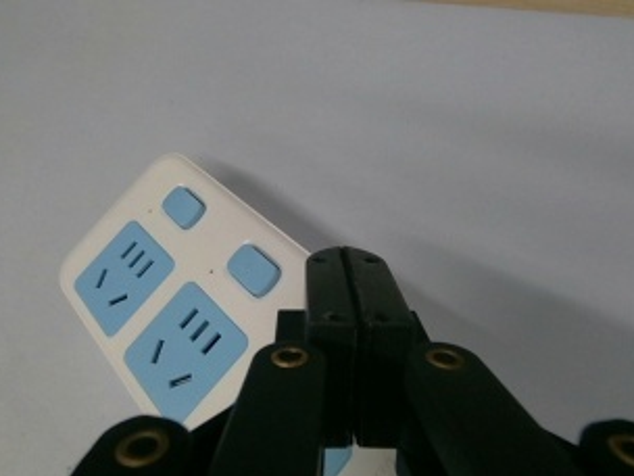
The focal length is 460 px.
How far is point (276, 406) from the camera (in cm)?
6.0
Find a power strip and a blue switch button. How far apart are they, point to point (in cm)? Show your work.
Power strip: pixel (184, 270), depth ≈ 15.3 cm
Blue switch button: pixel (255, 270), depth ≈ 14.2 cm
Offset across the image ≈ 2.5 cm
Depth offset = 15.3 − 14.2 = 1.1 cm
Distance = √(offset across the image² + depth offset²) = √(2.5² + 1.1²) = 2.7 cm
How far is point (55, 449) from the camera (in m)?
0.178
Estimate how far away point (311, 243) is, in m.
0.175
